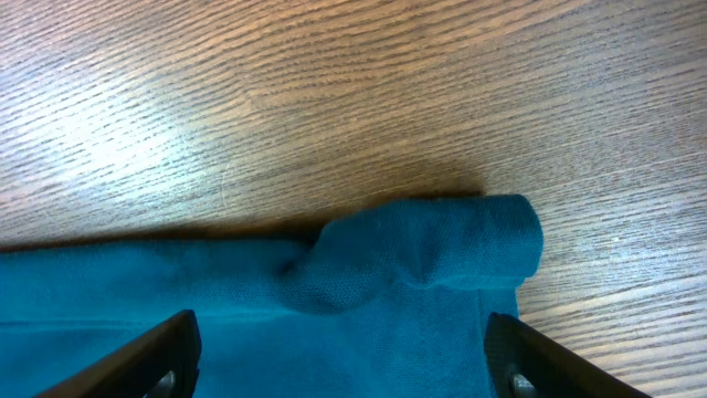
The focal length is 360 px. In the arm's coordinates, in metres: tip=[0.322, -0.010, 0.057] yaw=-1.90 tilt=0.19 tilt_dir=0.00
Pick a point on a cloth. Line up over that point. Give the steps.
Cloth: at (379, 275)
Where the gripper would land: (356, 269)
Offset right in the picture ≈ 0.009 m
Offset up in the picture ≈ -0.002 m
Picture right, in the arm's axes = (cos(yaw), sin(yaw)) = (cos(-1.90), sin(-1.90)) = (-0.323, -0.946)
Picture up, in the arm's axes = (-sin(yaw), cos(yaw)) = (0.946, -0.323)
Move = offset right × picture right + offset up × picture up = 0.009 × (-0.323, -0.946) + (-0.002) × (0.946, -0.323) = (-0.005, -0.008) m
Target = tip + move = (0.322, -0.010) + (-0.005, -0.008) = (0.317, -0.018) m
Distance to move = √((-0.005)² + (-0.008)²) = 0.009 m
Lined up before the move (within 0.02 m)? 0.009 < 0.02, so yes
